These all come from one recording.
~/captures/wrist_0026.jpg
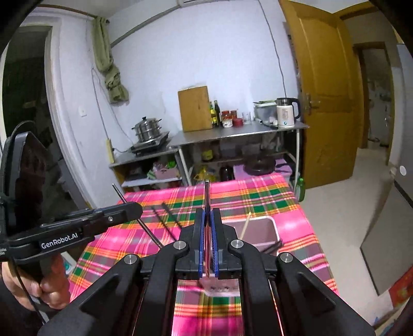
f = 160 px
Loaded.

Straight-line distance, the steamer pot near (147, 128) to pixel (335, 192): 6.7 feet.
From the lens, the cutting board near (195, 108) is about 4.9 feet away.
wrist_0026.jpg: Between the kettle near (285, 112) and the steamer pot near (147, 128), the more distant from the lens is the steamer pot.
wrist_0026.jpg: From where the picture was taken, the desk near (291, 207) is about 1.5 feet away.
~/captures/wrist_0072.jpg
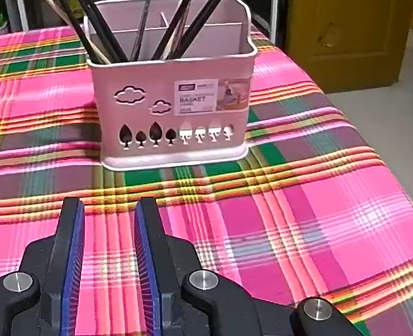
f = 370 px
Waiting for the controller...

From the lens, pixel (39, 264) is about 0.3 feet away.
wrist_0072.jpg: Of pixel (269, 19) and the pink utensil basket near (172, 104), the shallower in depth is the pink utensil basket near (172, 104).
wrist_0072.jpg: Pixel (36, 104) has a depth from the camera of 1.4 feet.
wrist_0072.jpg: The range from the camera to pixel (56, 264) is 0.3 feet.
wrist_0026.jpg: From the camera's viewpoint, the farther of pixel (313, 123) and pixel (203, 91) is pixel (203, 91).
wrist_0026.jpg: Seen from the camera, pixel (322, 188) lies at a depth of 4.6 feet.
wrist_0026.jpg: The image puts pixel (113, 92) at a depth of 4.5 feet.
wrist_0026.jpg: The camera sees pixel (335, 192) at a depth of 4.2 feet.
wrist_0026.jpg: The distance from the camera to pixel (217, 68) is 4.4 feet.
